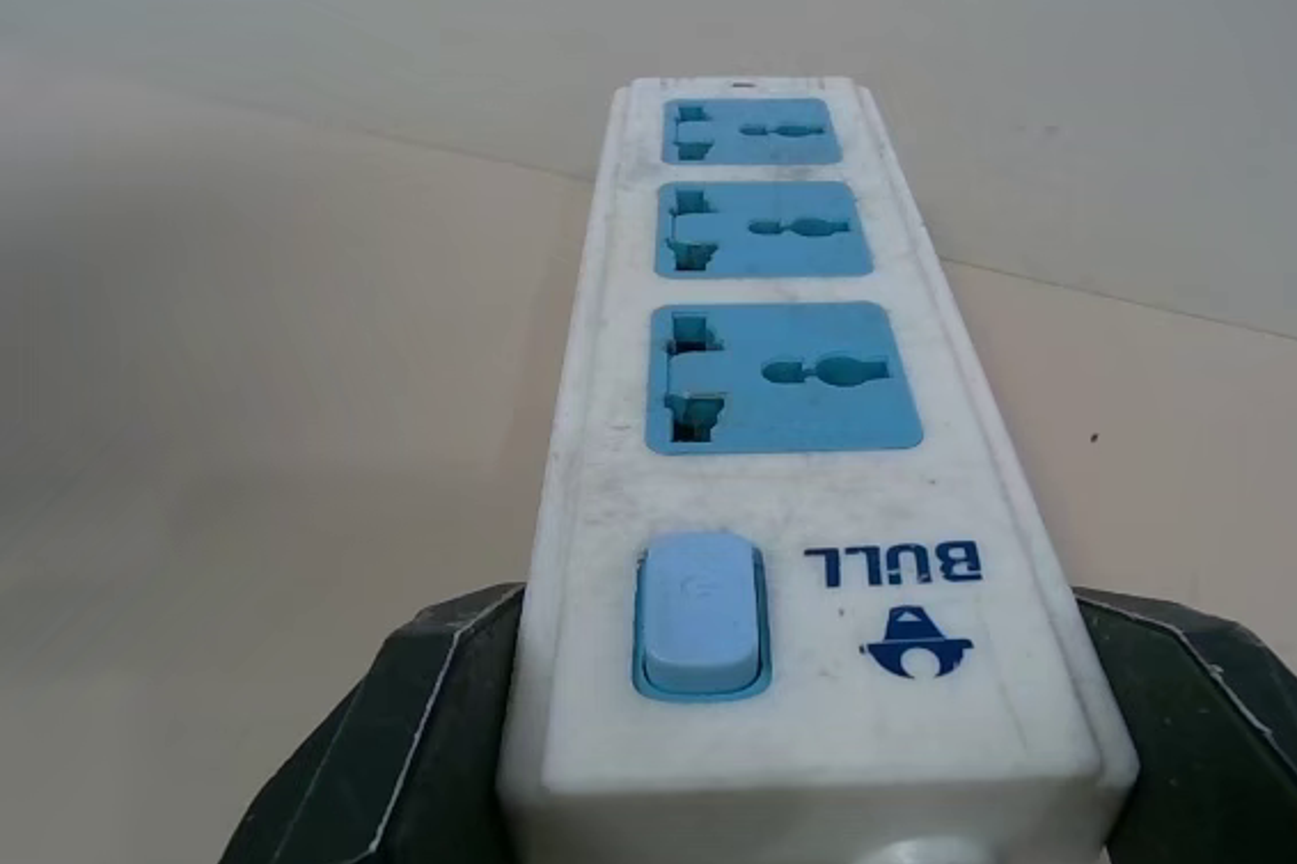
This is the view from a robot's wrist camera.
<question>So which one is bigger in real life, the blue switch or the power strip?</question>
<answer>The power strip</answer>
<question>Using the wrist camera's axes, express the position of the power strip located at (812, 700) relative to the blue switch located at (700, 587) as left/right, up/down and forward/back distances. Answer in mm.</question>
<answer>Right by 10 millimetres; down by 9 millimetres; back by 5 millimetres</answer>
